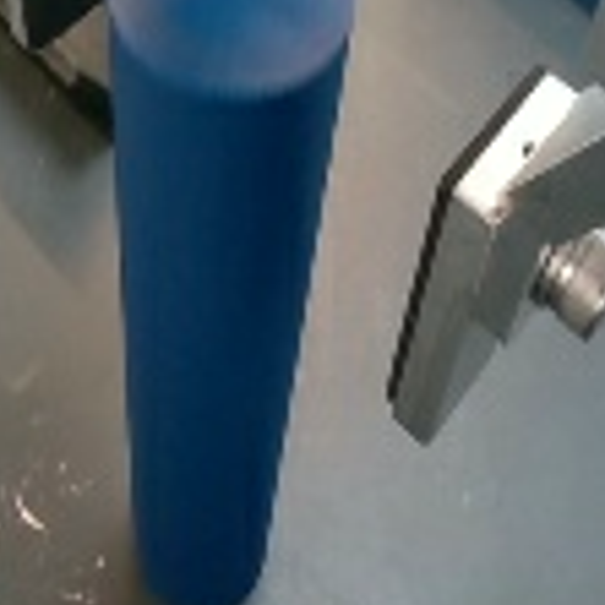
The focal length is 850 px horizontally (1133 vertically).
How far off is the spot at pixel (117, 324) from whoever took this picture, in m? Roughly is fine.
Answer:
0.29 m.
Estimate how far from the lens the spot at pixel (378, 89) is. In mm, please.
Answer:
355 mm.
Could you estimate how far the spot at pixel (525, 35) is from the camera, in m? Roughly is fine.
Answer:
0.38 m.
